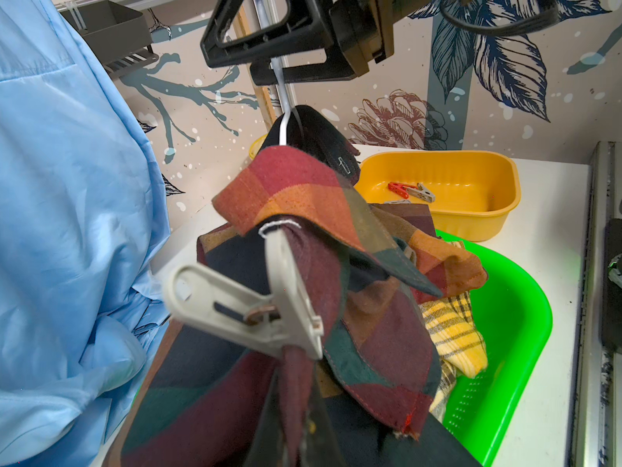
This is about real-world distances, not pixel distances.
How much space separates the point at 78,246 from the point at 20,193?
0.08 meters

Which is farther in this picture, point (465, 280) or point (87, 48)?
point (87, 48)

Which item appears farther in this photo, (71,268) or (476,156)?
(476,156)

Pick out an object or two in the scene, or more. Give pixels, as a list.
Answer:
- grey clothespin (259,311)

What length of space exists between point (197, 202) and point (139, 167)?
33.6cm

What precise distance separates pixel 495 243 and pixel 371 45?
0.39m

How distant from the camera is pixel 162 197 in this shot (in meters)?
0.42

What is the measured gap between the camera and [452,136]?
671 millimetres

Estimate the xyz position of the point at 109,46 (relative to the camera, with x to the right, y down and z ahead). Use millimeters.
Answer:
(-298, -257, 354)

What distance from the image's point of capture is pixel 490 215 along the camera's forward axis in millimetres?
377

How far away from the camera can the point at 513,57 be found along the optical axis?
523 mm

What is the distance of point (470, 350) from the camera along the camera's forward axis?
9.41 inches

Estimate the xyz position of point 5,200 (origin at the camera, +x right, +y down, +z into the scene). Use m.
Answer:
(-0.291, -0.029, 0.222)

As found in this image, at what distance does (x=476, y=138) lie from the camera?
645 millimetres

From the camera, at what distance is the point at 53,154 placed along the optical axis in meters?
0.27

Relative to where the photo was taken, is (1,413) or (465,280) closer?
(1,413)

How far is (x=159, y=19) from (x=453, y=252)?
71.9cm

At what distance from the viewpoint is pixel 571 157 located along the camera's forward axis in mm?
574
